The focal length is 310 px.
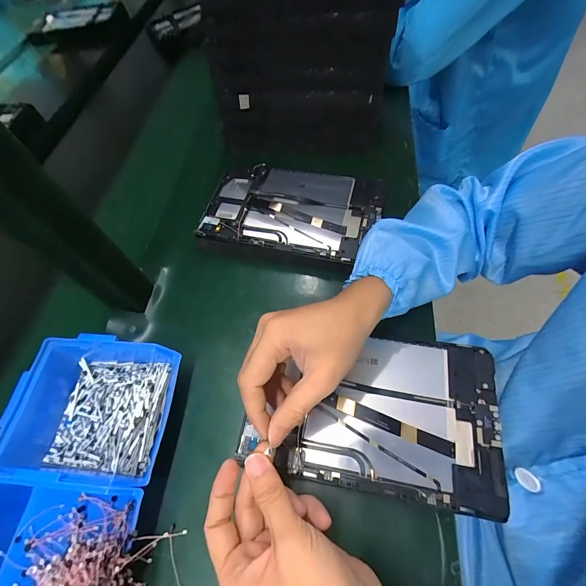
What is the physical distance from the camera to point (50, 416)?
1.088ft

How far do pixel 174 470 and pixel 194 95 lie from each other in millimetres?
526

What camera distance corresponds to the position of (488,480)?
27.2 centimetres

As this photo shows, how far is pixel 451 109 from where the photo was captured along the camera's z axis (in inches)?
26.88

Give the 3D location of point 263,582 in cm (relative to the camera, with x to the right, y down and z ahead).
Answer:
(-1.8, 17.6, 18.9)

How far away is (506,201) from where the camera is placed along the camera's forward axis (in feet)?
1.003

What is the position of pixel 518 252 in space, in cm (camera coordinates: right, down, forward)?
(22.2, -4.0, 30.7)

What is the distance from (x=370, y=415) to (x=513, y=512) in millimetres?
148

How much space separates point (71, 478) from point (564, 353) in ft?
1.372

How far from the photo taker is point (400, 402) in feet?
1.025

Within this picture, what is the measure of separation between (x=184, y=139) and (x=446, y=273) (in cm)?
53.9

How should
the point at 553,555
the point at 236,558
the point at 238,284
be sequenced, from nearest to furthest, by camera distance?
the point at 236,558 → the point at 553,555 → the point at 238,284

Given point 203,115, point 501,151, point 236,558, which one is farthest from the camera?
point 501,151

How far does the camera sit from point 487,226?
32.6 cm

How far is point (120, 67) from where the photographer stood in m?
0.976

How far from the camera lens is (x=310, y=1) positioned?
1.184 ft

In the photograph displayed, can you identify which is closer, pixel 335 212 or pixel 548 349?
pixel 548 349

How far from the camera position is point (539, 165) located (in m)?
0.311

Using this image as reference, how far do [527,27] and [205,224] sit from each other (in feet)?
2.222

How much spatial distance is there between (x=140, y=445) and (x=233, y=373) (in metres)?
0.112

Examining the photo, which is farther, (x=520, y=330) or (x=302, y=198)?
(x=520, y=330)

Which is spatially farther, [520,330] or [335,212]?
[520,330]

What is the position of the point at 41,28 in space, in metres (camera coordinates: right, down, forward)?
(-0.719, -0.758, 0.895)
